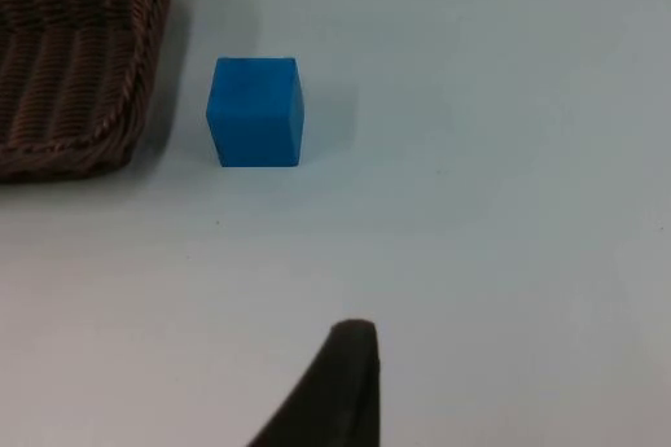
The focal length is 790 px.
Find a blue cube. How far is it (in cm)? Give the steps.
Position in the image: (257, 113)
Edge pixels: (255, 57), (255, 166)
Size in pixels = 166 - 57 = 109 px
True size ≈ 6.8 cm
Depth = focal length · true size / size in pixels = 790 · 6.8 / 109 = 49.3 cm
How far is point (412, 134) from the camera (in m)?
0.52
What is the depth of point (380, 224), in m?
0.47
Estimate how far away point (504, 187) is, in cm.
48.9
